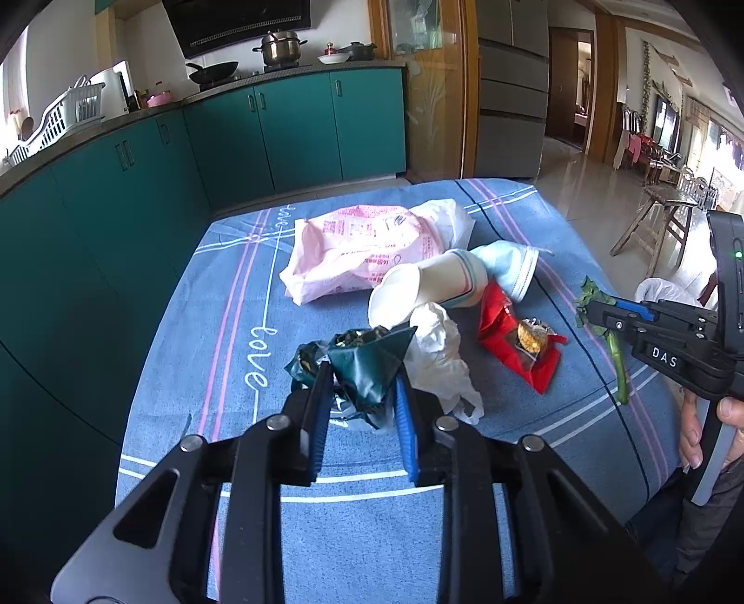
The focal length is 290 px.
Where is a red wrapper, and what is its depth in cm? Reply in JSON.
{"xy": [497, 330], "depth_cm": 19.6}
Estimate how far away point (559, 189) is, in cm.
168.4
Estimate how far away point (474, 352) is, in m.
0.218
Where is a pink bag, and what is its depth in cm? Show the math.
Pixel: (344, 250)
Edge pixels: (287, 264), (436, 229)
Size in pixels = sqrt((436 - 287)**2 + (264 - 229)**2) = 153 px
True size ~ 13.6 cm
Distance = focal length * true size / size in pixels = 290 * 13.6 / 153 = 25.8 cm
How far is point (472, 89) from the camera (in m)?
0.958
